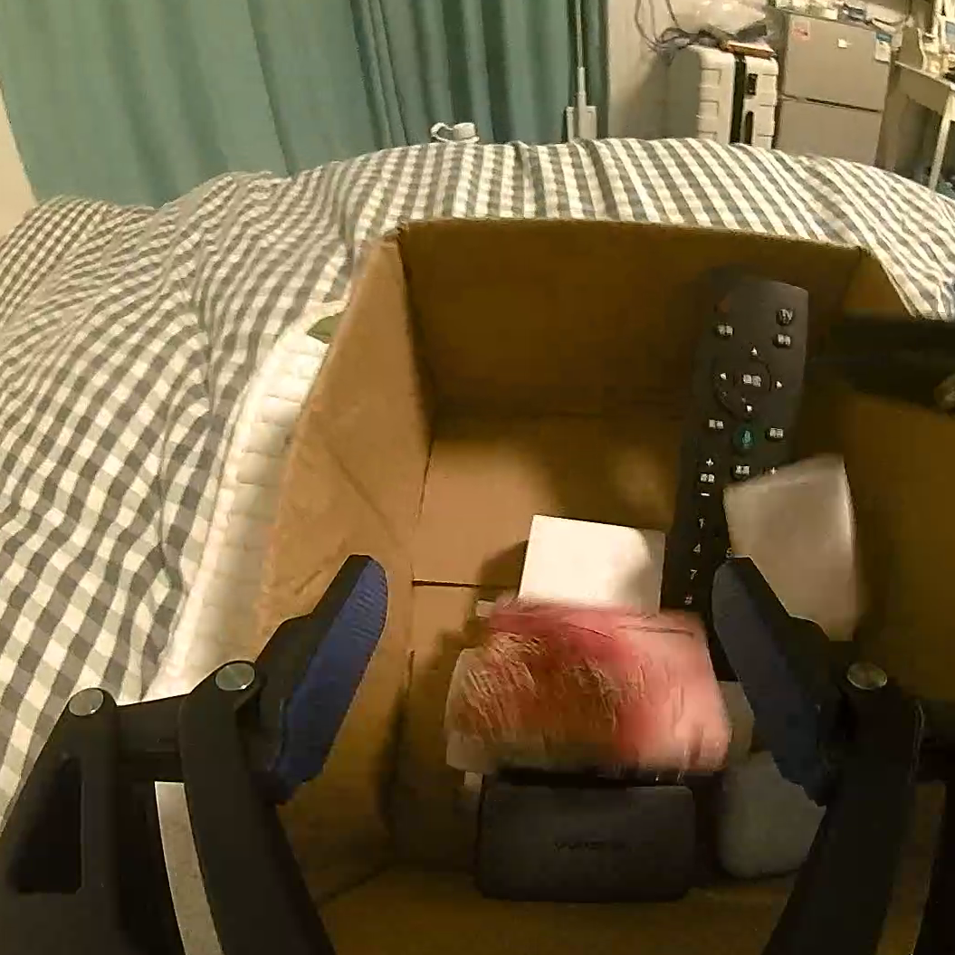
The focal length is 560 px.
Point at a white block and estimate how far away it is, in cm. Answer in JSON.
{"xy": [591, 561], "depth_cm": 19.5}
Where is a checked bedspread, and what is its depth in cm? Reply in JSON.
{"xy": [71, 389], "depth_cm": 22.0}
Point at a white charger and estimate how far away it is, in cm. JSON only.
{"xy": [790, 534], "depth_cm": 16.7}
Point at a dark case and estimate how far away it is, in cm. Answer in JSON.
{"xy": [587, 842], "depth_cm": 12.9}
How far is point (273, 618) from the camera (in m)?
0.11
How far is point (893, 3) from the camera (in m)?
1.36
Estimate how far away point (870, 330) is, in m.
0.10
